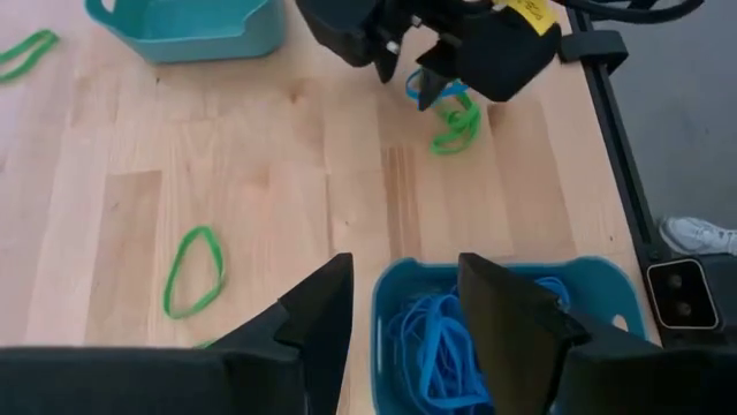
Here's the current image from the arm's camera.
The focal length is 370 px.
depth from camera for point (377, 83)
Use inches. 13.0 inches or so.
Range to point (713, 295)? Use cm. Somewhere near 21.8 centimeters.
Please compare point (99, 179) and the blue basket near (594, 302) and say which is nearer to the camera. The blue basket near (594, 302) is closest.
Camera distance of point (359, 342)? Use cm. About 26.7 centimeters from the camera.
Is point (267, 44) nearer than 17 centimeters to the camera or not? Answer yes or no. no
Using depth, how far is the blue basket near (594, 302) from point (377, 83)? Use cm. About 24.0 centimeters apart.
